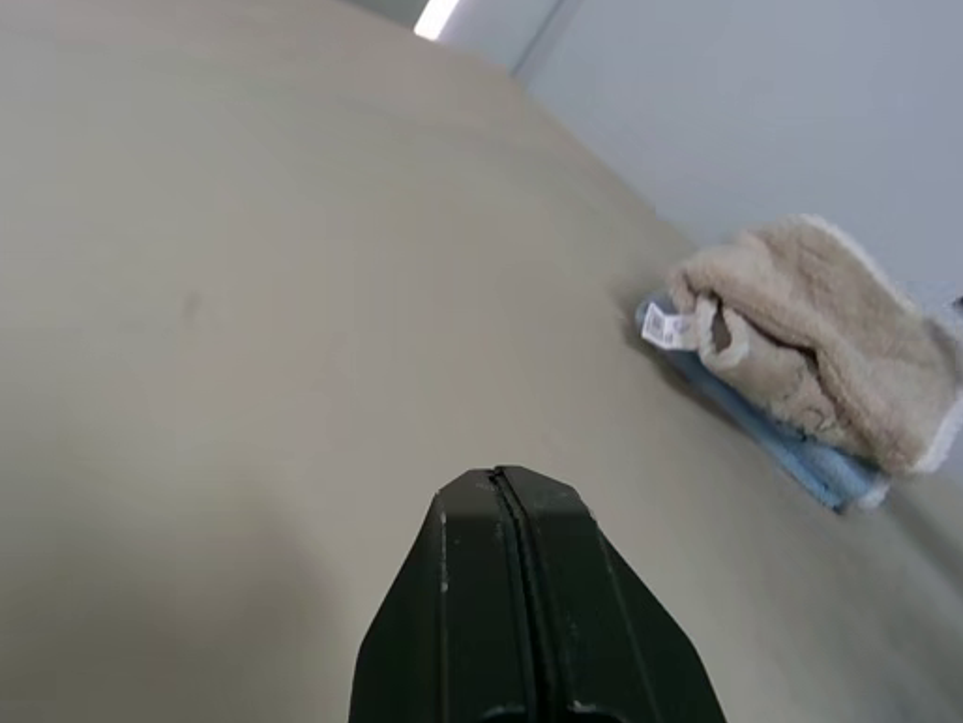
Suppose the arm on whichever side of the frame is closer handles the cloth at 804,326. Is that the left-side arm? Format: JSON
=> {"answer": "no"}
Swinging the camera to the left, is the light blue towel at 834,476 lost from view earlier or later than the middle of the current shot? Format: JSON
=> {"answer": "earlier"}
